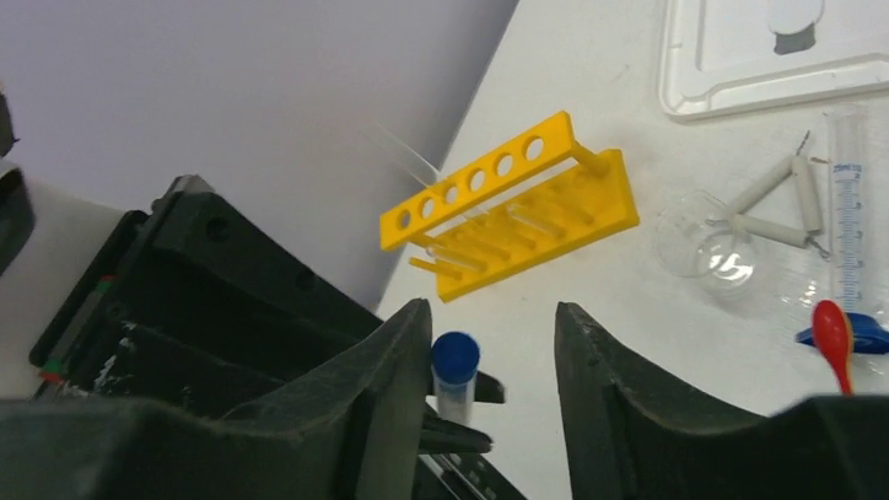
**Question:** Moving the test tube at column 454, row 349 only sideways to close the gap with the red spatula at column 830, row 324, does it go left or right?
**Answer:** Right

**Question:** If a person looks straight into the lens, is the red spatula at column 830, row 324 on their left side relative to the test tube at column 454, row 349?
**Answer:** Yes

